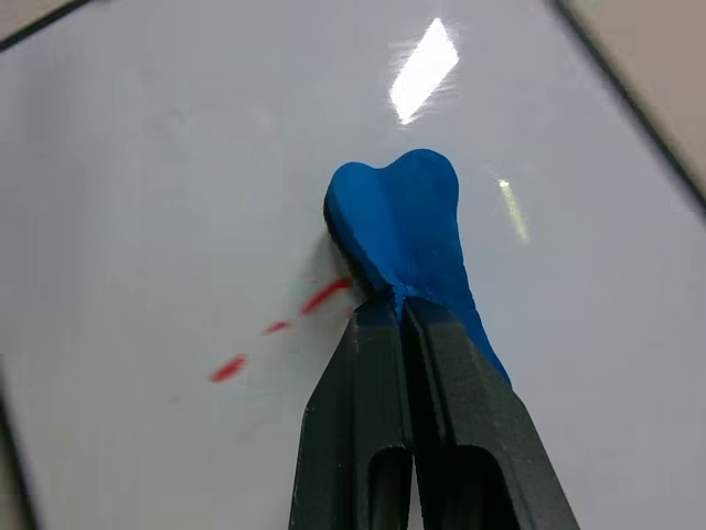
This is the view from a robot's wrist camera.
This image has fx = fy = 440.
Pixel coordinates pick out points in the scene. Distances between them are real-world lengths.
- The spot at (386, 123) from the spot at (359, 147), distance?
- 0.5 in.
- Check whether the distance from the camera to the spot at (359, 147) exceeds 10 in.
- No.
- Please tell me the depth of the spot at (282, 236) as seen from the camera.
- 5.2 in.
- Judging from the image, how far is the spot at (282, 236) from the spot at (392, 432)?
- 3.2 in.
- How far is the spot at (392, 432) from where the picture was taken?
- 2.4 in.
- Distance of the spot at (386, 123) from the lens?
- 5.6 in.
